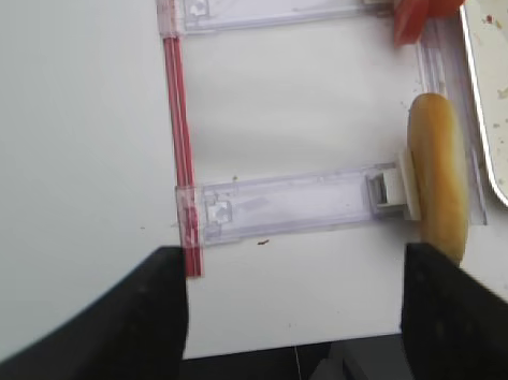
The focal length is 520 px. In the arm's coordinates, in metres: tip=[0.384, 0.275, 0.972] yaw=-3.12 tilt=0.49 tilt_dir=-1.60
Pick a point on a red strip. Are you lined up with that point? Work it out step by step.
Red strip: at (177, 111)
Where the gripper would land: (281, 245)
Error right in the image ~ -0.066 m
Error up in the image ~ 0.086 m
Image right, in the arm's axes = (cos(yaw), sin(yaw)) = (cos(-3.12), sin(-3.12)) = (-1.000, -0.022)
Image up, in the arm's axes = (-sin(yaw), cos(yaw)) = (0.022, -1.000)
Move = error right * image right + error up * image up = -0.066 * (-1.000, -0.022) + 0.086 * (0.022, -1.000) = (0.068, -0.085) m
New position = tip + move = (0.384, 0.275) + (0.068, -0.085) = (0.452, 0.190) m
Distance to move = sqrt(0.068**2 + (-0.085)**2) = 0.109 m
Lined up (within 0.02 m)? 0.109 >= 0.02, so no
